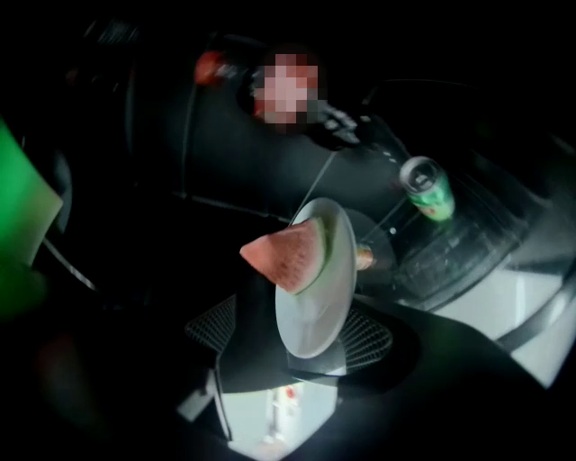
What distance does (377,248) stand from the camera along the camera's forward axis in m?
0.285

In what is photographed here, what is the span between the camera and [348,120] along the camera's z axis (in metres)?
0.096

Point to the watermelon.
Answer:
(283, 256)

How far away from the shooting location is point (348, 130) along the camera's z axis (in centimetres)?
10.4

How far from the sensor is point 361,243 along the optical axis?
270mm

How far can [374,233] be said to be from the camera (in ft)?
0.912

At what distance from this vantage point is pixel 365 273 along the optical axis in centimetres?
27.7

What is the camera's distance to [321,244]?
0.295ft

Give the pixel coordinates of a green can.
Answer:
[430,191]

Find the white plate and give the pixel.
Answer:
(315, 296)

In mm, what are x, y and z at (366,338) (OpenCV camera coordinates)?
(42, 59, 55)

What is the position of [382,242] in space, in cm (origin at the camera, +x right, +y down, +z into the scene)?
(22.8, 3.3, 28.7)

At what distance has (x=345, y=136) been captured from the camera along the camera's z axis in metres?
0.108
